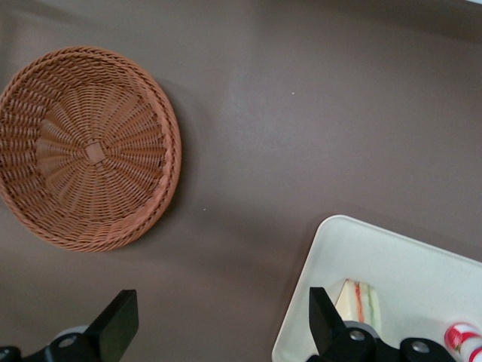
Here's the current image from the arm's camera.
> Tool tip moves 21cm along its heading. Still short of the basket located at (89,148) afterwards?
yes
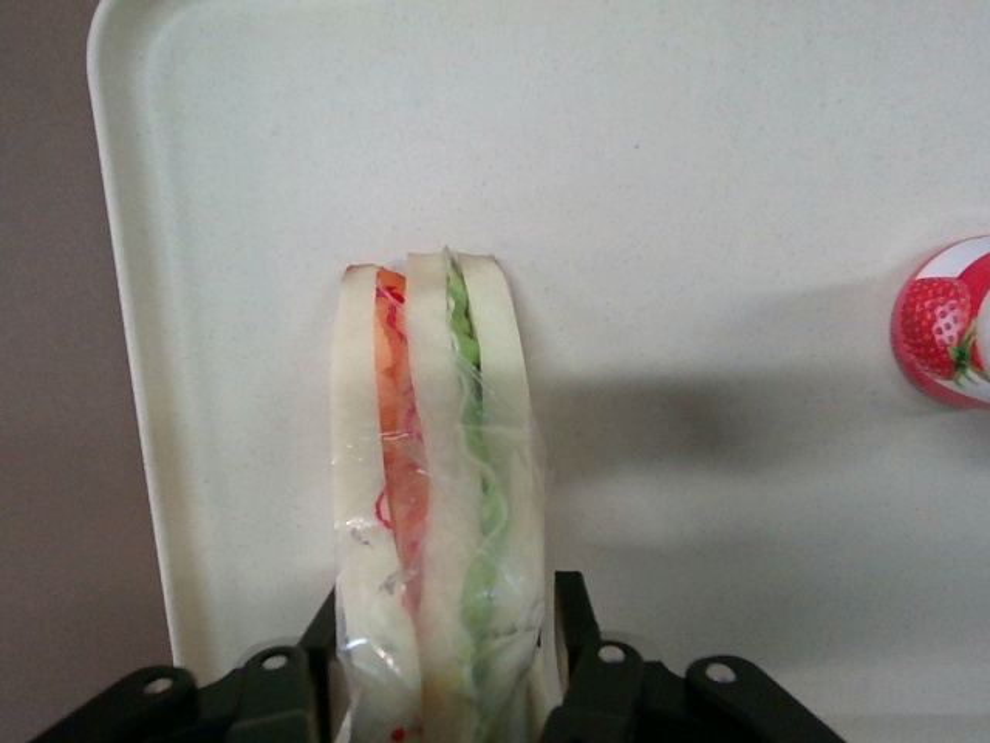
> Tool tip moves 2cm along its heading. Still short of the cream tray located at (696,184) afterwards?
yes
